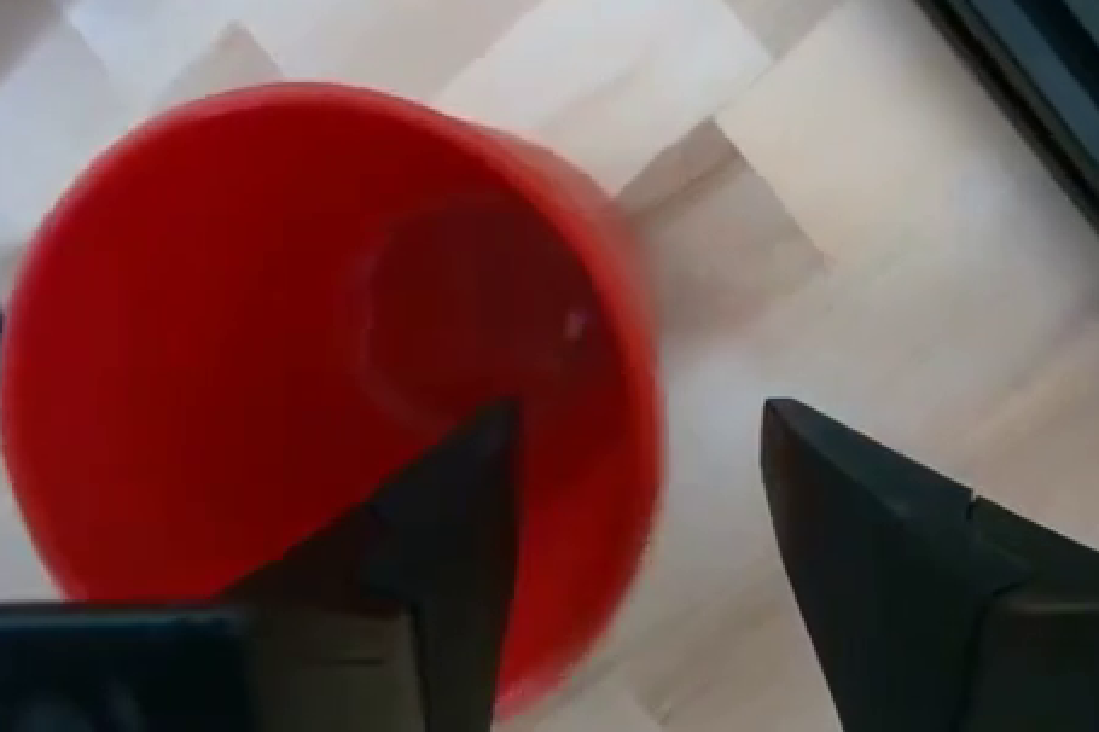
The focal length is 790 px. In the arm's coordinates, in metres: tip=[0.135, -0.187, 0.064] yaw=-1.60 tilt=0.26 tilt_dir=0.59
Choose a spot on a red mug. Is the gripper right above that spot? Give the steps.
Red mug: at (278, 349)
Where the gripper would land: (683, 329)
Offset right in the picture ≈ -0.082 m
Offset up in the picture ≈ 0.000 m
Picture right, in the arm's axes = (cos(yaw), sin(yaw)) = (cos(-1.60), sin(-1.60)) = (-0.029, -1.000)
Picture up, in the arm's axes = (-sin(yaw), cos(yaw)) = (1.000, -0.029)
Move = offset right · picture right + offset up · picture up = -0.082 · (-0.029, -1.000) + 0.000 · (1.000, -0.029) = (0.002, 0.082) m
New position = tip + move = (0.135, -0.187) + (0.002, 0.082) = (0.137, -0.105) m
Length of the move = √(0.002² + 0.082²) = 0.082 m
Lined up (within 0.02 m)? 0.082 ≥ 0.02, so no
